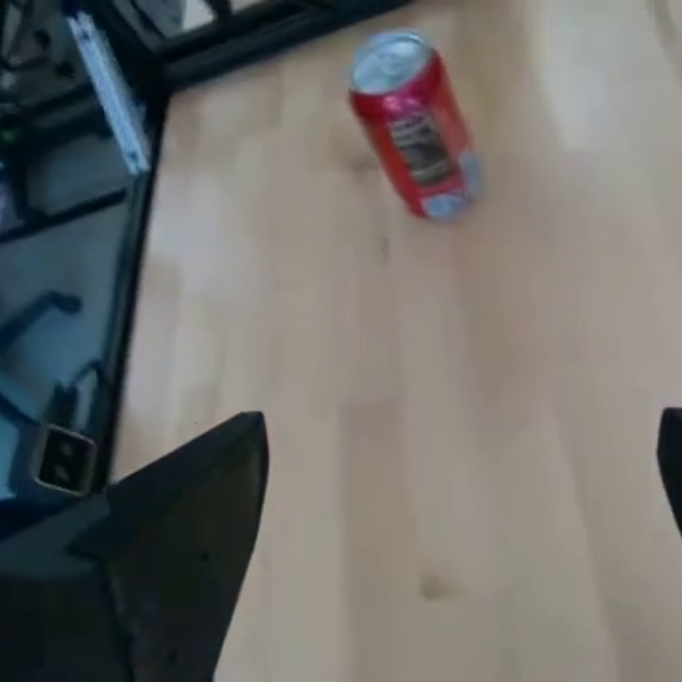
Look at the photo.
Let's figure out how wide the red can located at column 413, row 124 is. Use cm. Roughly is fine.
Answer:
About 6cm
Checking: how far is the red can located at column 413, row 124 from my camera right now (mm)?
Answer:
About 386mm
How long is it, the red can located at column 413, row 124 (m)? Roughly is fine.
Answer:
About 0.13m
